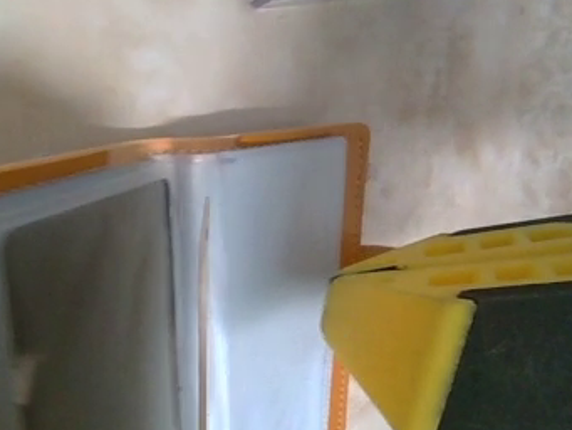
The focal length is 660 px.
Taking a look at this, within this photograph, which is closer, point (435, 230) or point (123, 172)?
point (123, 172)

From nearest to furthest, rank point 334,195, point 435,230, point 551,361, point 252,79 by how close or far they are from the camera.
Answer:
point 551,361 → point 252,79 → point 334,195 → point 435,230

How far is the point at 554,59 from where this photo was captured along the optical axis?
38.0cm

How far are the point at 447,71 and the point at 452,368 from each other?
0.542 ft

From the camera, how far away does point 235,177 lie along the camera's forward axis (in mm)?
153

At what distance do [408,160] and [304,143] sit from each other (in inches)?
3.33

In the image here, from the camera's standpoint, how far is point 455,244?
0.552 ft

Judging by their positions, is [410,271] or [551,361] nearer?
[551,361]

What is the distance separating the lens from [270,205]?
0.540 feet

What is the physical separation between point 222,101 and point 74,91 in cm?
4.4

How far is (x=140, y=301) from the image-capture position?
0.432ft

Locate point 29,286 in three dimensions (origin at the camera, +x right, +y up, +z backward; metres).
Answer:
(-0.045, -0.012, -0.110)

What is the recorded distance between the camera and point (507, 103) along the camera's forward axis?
330mm

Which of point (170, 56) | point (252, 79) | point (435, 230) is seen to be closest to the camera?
point (170, 56)

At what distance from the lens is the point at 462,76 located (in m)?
0.281

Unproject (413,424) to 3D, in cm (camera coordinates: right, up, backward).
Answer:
(2.6, -4.2, -13.5)

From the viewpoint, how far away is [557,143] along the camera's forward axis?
1.344ft

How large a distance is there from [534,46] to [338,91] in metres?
0.185

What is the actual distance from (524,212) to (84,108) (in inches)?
11.66

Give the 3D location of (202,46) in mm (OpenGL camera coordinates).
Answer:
(-20, 39, -156)

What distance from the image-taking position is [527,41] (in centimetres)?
34.1

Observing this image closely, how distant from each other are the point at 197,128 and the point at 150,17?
28mm
